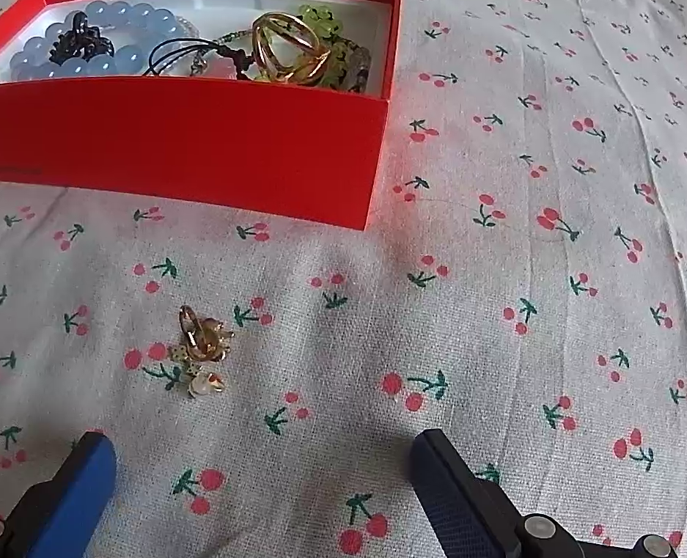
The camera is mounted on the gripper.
farther from lens, pixel (431,495) or pixel (443,397): pixel (443,397)
camera depth of pixel (509,32): 0.22 m
pixel (37,553) camera distance: 0.05 m
lens-to-pixel (623,232) distance: 0.16 m
pixel (277,171) depth: 0.13 m
